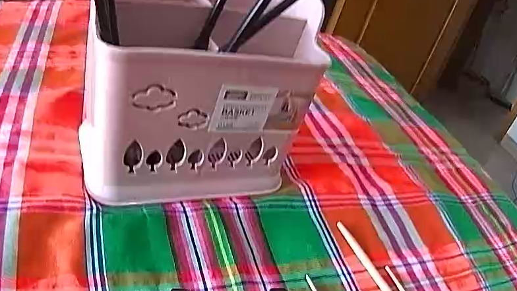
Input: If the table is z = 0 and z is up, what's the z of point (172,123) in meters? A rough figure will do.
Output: 0.06
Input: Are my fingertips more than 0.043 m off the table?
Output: yes
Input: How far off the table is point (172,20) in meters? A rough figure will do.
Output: 0.11
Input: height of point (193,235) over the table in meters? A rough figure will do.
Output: 0.00
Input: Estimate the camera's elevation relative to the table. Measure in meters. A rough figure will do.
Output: 0.19
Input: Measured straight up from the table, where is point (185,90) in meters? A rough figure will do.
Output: 0.08
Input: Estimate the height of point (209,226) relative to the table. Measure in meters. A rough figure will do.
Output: 0.00
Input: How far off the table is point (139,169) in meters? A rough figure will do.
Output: 0.02
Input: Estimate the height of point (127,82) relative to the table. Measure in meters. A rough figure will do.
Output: 0.09
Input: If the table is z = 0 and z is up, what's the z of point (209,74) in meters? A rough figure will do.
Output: 0.09
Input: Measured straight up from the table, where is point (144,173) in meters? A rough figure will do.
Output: 0.02
